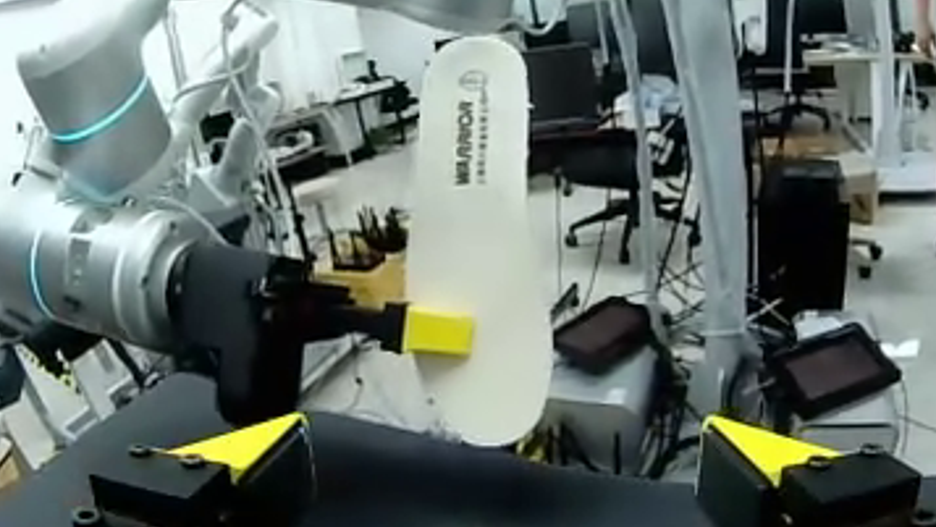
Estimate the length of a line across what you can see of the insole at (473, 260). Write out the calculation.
True span ≈ 24.6 cm
Edge pixels: (451, 42), (493, 443)
Span in pixels = √((493 − 451)² + (443 − 42)²) = 403 px
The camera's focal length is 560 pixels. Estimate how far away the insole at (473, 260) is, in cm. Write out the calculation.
Distance from the camera = focal length × true span ÷ span in pixels = 560 × 24.6 ÷ 403 = 34.2 cm
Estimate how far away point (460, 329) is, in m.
0.309
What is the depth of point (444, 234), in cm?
32.2
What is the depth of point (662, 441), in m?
1.192
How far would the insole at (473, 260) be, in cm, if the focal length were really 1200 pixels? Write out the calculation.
Distance from the camera = focal length × true span ÷ span in pixels = 1200 × 24.6 ÷ 403 = 73.3 cm
